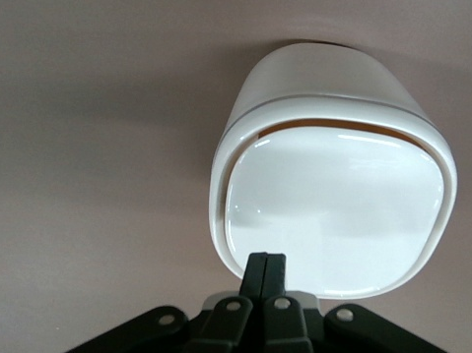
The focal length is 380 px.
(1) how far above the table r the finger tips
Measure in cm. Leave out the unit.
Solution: 18.3
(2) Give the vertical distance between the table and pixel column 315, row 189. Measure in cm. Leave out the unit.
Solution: 13.9
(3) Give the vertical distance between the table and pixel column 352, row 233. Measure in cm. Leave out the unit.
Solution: 13.9
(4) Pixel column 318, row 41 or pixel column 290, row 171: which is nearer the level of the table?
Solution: pixel column 318, row 41
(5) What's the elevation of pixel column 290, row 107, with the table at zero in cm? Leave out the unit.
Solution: 13.0
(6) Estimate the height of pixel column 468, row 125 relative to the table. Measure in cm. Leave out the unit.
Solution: 0.0
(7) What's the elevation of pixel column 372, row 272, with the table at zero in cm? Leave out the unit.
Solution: 13.8
